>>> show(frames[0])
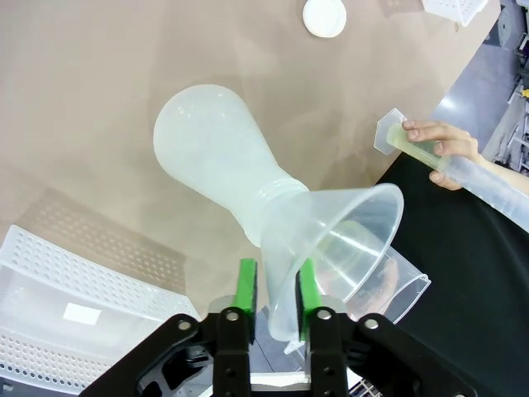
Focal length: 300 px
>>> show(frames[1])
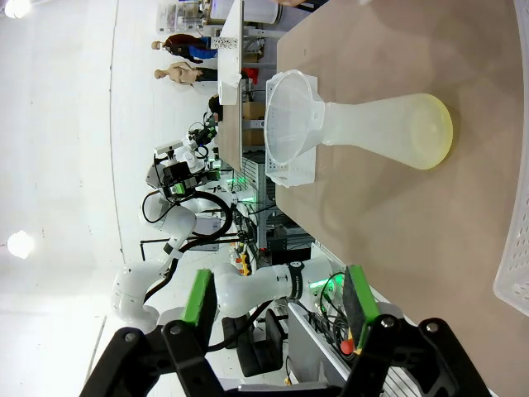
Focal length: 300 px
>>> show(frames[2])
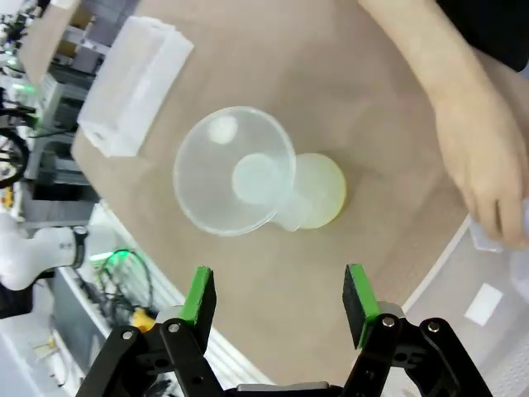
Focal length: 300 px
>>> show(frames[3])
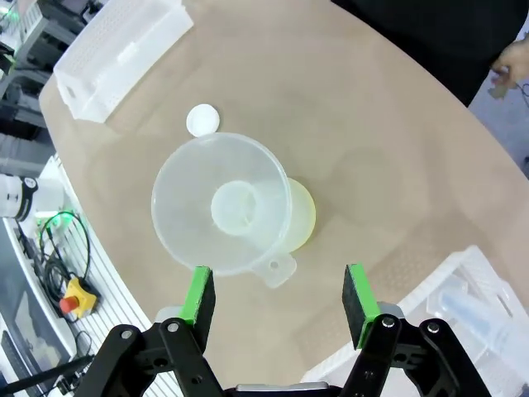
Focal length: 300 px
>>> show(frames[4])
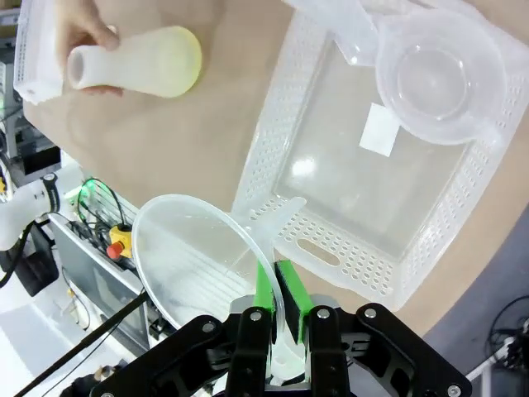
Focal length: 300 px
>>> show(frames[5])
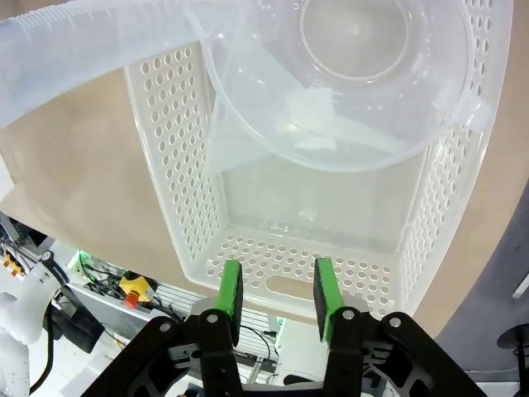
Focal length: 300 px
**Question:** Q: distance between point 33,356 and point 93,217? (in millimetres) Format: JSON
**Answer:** {"estimate_mm": 3003}

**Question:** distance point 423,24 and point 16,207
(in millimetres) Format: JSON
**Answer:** {"estimate_mm": 896}

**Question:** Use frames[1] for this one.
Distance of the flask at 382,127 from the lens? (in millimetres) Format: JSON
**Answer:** {"estimate_mm": 307}

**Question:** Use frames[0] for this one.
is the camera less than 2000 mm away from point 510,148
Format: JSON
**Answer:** {"estimate": false}

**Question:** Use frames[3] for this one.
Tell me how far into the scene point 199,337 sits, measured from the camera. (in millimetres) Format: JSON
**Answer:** {"estimate_mm": 112}

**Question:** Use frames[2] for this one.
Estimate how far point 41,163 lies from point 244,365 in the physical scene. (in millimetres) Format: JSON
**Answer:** {"estimate_mm": 1739}

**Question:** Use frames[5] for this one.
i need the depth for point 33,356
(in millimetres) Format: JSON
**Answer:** {"estimate_mm": 2048}

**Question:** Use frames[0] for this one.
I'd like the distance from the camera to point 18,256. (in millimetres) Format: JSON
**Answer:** {"estimate_mm": 211}

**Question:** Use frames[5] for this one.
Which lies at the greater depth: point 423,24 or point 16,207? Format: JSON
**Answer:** {"estimate": "point 16,207"}

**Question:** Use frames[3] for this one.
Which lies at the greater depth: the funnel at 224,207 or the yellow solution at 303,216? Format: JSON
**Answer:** {"estimate": "yellow solution"}

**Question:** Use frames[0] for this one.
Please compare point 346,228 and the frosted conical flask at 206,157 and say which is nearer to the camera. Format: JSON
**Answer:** {"estimate": "point 346,228"}

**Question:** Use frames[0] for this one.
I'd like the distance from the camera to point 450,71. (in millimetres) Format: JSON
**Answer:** {"estimate_mm": 457}

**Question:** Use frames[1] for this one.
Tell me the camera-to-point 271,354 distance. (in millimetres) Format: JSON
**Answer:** {"estimate_mm": 2495}

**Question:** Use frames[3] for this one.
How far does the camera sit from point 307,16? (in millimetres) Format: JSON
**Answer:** {"estimate_mm": 431}

